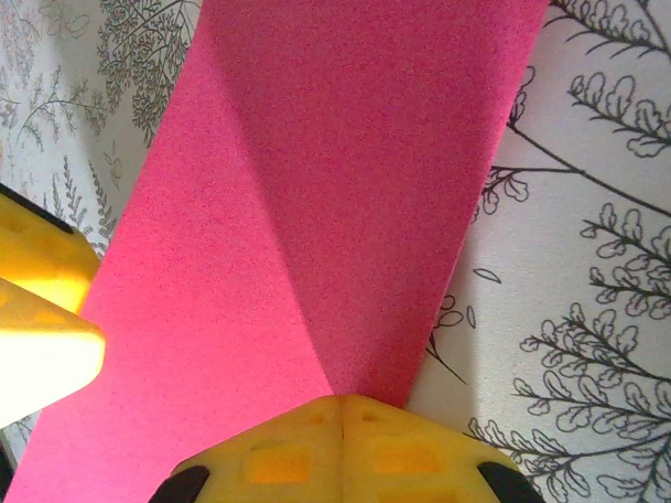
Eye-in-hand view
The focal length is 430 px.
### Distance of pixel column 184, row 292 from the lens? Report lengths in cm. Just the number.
12.1

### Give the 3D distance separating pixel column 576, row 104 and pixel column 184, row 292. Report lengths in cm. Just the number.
10.3

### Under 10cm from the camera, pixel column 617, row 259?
yes

